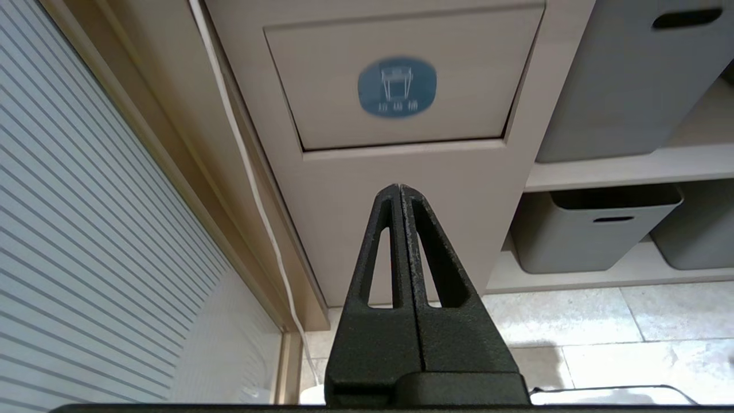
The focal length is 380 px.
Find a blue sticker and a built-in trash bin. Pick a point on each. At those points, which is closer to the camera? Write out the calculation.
Blue sticker: at (396, 85), depth ≈ 47.5 cm
Built-in trash bin: at (577, 228), depth ≈ 79.5 cm
Depths: 47.5 < 79.5
Closer to the camera: blue sticker
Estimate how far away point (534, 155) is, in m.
0.569
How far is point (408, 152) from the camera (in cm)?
55.9
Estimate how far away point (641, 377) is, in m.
0.854
